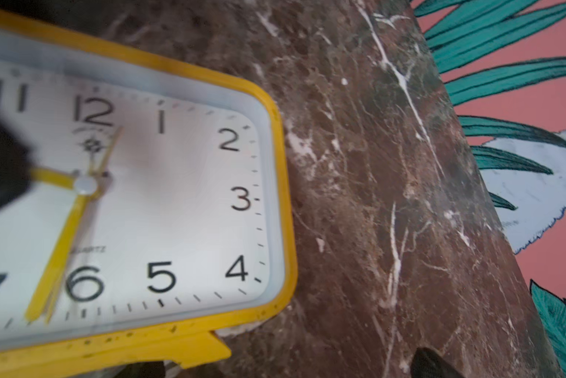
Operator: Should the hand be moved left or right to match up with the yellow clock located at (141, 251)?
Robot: left
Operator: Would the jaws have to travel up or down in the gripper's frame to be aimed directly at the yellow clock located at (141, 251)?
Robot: up
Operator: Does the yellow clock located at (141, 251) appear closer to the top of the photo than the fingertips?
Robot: yes
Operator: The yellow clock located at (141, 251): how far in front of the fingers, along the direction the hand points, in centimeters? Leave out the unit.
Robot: 3.3
